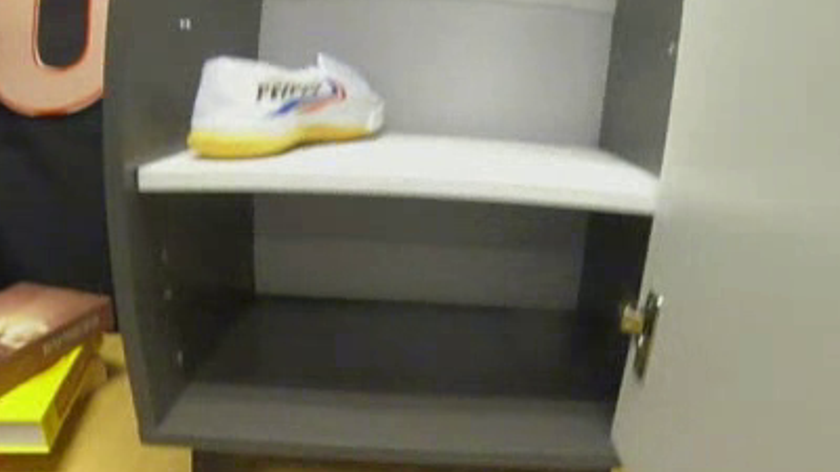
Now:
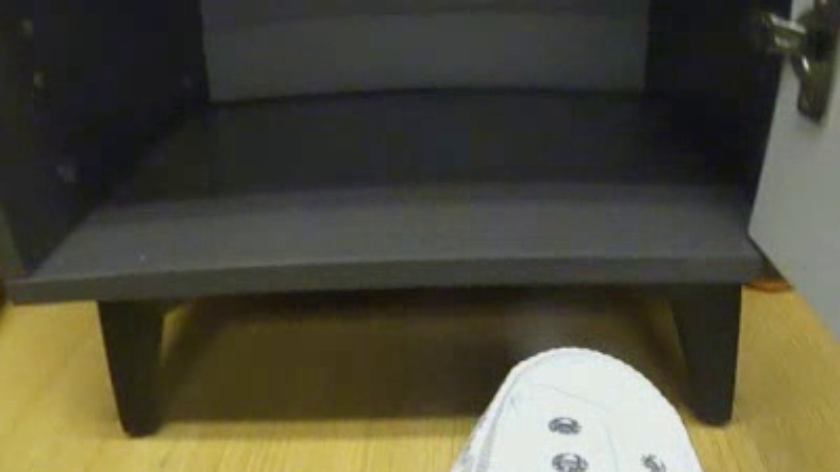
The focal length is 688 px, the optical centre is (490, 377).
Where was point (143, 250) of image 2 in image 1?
[225, 420]
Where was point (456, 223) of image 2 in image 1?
[430, 423]
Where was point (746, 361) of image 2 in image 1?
out of view
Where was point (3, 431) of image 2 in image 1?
out of view
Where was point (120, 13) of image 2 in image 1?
[211, 237]
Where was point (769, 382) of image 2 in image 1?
out of view
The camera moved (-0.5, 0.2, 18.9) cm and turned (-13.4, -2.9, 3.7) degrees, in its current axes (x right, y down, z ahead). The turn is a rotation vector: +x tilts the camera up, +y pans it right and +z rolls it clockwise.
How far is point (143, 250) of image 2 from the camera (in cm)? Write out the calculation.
In image 1: (225, 420)
Lens distortion: too large to triangulate
Estimated depth ~ 26.8 cm
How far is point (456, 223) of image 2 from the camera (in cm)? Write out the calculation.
In image 1: (430, 423)
Lens distortion: too large to triangulate
Estimated depth ~ 28.9 cm
